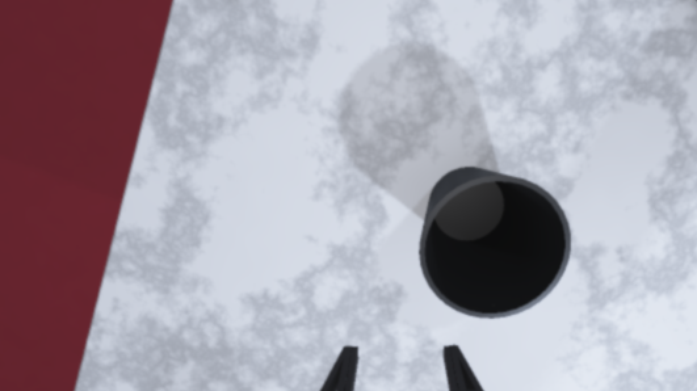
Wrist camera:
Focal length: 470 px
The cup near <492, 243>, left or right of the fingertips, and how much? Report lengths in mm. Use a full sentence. The arm's lateral step to align the jaws with the cup near <492, 243> is 65 mm to the right.
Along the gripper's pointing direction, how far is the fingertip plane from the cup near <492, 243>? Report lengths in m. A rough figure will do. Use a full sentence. Ignoring sideways offset, the cup near <492, 243> is ahead of the fingertips along the tool axis by 0.16 m.
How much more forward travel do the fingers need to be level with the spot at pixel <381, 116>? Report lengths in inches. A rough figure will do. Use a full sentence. The forward offset of the spot at pixel <381, 116> from the gripper's fingertips along the gripper's axis is 7 in.
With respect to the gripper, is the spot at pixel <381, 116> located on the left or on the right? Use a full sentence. The spot at pixel <381, 116> is positioned to the gripper's left.
